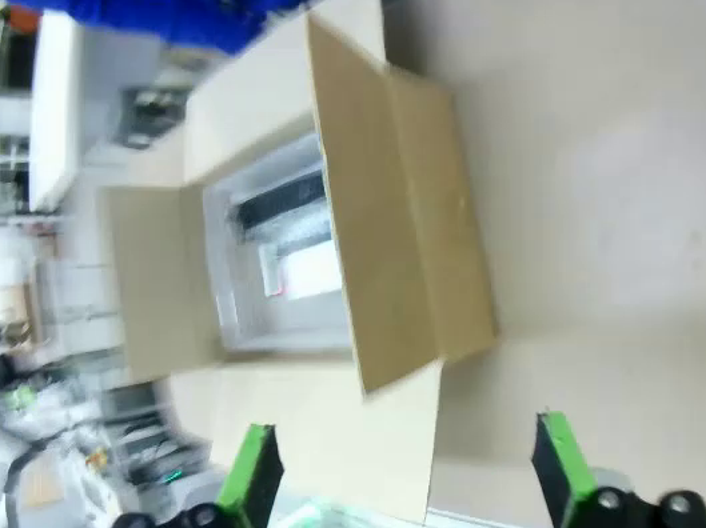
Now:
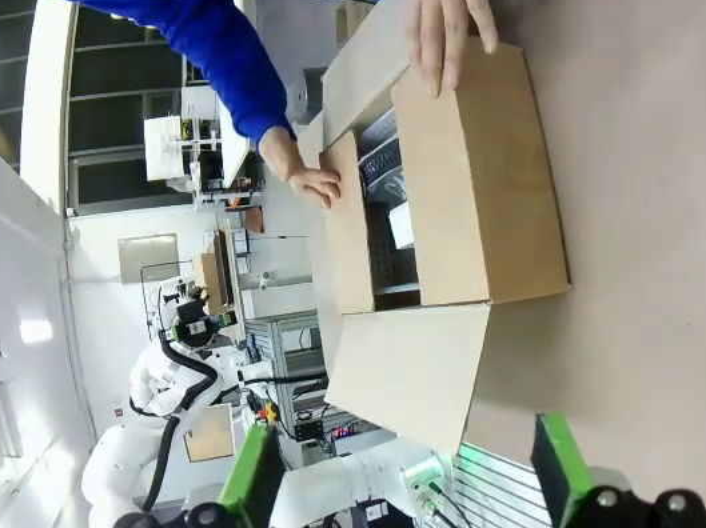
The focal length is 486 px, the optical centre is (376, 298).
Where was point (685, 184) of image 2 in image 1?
[631, 243]
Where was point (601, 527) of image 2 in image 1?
on the gripper
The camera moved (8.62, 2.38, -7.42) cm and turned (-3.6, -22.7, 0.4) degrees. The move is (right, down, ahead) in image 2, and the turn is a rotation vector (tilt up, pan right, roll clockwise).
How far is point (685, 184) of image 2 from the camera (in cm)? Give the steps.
Match in image 1: (631, 243)
Lens distortion: too large to triangulate
Estimated depth ≈ 31.9 cm
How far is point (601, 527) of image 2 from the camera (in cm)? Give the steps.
Match in image 1: it moves with the camera, so can't triangulate
Estimated depth ≈ 8.8 cm
